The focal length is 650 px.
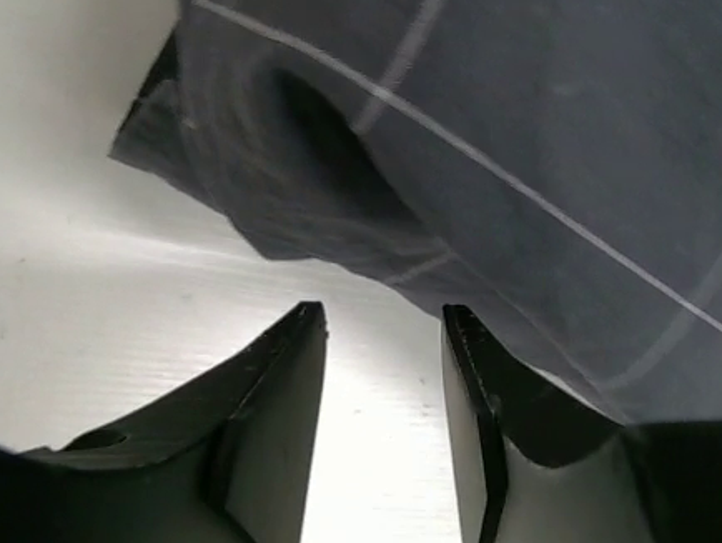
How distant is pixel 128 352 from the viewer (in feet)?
0.645

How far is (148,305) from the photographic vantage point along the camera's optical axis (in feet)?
0.641

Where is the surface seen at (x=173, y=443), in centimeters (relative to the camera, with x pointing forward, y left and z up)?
(7.5, 2.1, -1.9)

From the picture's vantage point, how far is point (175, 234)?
0.634 ft

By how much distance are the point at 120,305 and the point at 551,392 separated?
14.0 centimetres

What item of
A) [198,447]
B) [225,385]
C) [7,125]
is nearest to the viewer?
[198,447]

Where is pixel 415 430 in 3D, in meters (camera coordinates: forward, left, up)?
(0.240, -0.020, -0.058)

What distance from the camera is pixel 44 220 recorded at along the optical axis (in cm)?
18.0

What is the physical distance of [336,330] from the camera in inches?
8.65

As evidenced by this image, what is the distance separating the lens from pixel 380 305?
0.732 feet

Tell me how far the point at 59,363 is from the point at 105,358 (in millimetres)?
12

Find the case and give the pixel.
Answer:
[616, 87]

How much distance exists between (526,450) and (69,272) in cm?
15.5

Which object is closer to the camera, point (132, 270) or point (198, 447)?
point (198, 447)

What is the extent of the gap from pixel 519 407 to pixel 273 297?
0.436 ft

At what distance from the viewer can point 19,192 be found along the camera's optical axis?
0.176 metres

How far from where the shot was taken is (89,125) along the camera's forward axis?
0.178 meters

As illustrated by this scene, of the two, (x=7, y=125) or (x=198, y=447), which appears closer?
(x=198, y=447)
